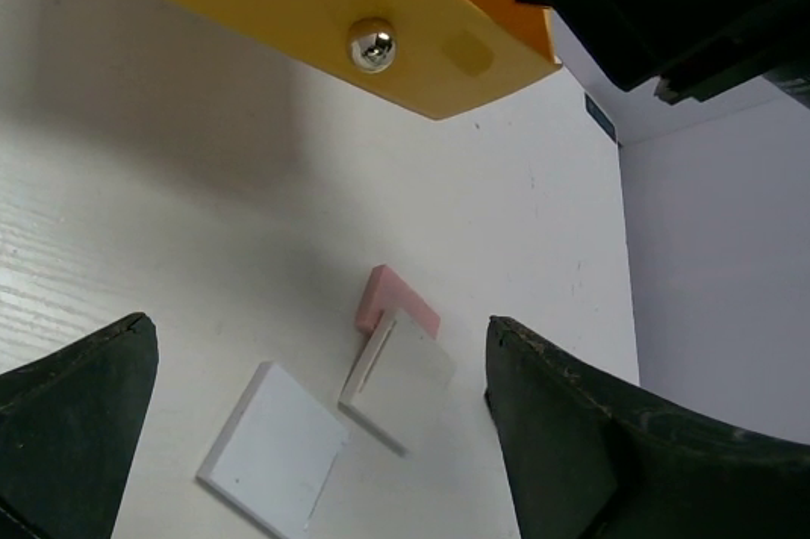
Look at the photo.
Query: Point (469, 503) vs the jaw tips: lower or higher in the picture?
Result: lower
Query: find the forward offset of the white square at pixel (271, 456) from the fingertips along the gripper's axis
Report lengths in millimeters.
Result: 43 mm
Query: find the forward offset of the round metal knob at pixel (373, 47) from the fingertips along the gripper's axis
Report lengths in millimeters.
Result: 148 mm
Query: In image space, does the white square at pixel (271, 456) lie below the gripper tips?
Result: yes
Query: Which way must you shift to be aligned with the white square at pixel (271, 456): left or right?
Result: left
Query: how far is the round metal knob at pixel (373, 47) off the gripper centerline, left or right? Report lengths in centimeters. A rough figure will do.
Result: right 2 cm
